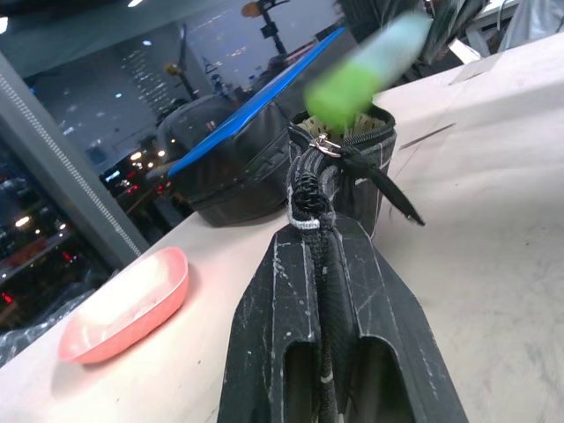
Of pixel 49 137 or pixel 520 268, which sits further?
pixel 49 137

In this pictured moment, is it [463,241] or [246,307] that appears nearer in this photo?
[246,307]

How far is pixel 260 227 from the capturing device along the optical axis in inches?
17.63

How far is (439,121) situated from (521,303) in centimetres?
32.4

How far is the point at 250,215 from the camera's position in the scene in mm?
447

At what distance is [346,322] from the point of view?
6.1 centimetres

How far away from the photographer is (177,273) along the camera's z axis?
1.344 feet

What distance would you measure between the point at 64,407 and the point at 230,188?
273mm

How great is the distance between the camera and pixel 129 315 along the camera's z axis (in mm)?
396

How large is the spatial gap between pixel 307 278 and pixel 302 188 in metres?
0.04

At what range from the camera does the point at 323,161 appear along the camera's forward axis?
0.11 meters

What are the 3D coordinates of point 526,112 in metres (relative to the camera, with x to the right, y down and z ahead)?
(0.249, -0.105, 0.351)

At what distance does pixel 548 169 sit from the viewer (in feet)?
0.84

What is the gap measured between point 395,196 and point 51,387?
1.364ft

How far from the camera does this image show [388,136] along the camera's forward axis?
14.1 cm

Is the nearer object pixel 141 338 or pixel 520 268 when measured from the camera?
pixel 520 268

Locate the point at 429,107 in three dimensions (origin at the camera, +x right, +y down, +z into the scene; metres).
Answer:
(0.216, -0.158, 0.509)

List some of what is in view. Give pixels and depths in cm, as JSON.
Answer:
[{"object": "pink dish", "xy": [123, 305], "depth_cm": 40.4}]
